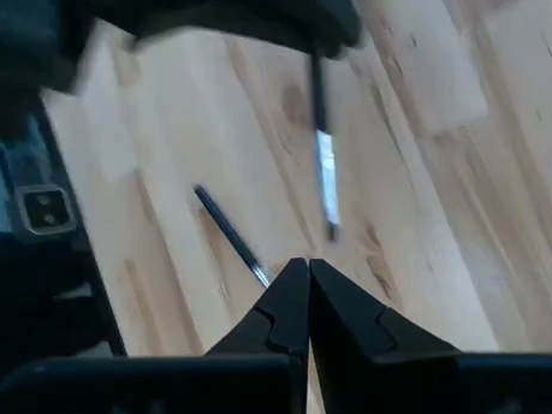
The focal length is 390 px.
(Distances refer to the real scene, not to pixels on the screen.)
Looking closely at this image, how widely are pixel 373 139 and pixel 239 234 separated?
124mm

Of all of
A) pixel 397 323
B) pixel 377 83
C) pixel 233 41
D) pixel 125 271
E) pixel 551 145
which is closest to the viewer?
pixel 397 323

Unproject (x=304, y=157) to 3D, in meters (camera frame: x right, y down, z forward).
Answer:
(0.020, -0.035, 0.275)

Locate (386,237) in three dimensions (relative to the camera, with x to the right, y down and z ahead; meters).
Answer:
(0.072, 0.020, 0.254)

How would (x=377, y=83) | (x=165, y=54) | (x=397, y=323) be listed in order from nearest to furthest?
1. (x=397, y=323)
2. (x=377, y=83)
3. (x=165, y=54)

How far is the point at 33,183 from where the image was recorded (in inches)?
14.52

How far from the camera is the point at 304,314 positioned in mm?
72

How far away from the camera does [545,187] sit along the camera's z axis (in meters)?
0.212

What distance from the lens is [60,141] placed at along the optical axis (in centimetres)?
39.4

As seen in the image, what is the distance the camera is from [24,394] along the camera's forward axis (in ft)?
0.114

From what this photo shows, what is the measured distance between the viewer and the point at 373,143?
253 mm

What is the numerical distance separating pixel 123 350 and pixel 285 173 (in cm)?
24.9

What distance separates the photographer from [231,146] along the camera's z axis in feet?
0.991

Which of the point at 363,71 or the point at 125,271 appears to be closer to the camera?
the point at 363,71

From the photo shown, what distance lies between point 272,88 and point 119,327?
273mm

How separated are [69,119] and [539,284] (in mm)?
413

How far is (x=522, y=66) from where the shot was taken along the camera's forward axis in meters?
0.212

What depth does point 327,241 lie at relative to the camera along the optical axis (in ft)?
0.897

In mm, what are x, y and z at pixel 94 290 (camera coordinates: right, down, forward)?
(-183, 84, 392)

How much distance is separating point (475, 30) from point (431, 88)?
0.038 m

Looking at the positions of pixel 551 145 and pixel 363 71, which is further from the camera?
pixel 363 71

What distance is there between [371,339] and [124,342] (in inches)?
14.72

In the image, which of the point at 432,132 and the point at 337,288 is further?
the point at 432,132
